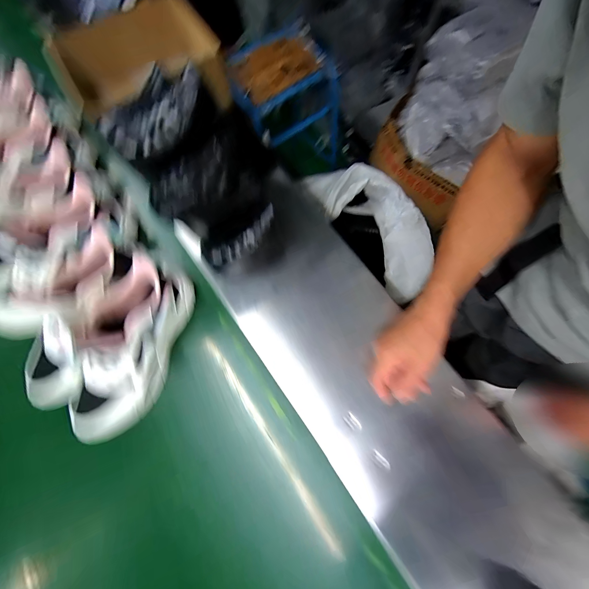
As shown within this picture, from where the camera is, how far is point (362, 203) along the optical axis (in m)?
1.071

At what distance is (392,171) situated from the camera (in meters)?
0.988

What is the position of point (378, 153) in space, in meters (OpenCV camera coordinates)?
(0.318, -0.534, 0.994)

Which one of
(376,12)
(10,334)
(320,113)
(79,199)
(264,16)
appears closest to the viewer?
(10,334)

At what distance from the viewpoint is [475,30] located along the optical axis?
66.3 cm

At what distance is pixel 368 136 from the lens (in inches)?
47.78

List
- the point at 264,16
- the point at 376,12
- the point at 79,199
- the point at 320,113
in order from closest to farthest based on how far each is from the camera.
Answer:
the point at 79,199
the point at 320,113
the point at 376,12
the point at 264,16

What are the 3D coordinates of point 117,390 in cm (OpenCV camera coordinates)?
(-25.7, 14.0, 37.9)

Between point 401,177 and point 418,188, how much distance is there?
73mm

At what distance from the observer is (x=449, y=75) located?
0.683 m

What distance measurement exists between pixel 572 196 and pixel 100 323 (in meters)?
0.547

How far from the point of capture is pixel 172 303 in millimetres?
428

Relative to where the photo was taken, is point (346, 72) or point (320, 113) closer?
point (320, 113)

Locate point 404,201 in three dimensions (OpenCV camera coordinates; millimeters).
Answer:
(387, -329, 921)

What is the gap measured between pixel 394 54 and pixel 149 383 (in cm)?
164.8

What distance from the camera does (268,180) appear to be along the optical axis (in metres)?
0.505

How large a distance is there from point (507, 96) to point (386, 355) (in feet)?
1.020

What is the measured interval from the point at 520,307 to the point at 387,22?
1.414 meters

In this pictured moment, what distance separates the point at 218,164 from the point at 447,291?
32.6 cm

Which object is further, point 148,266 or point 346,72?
point 346,72

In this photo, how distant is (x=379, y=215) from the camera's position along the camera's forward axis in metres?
1.000

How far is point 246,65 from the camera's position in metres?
0.800

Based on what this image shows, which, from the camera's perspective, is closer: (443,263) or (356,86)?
(443,263)
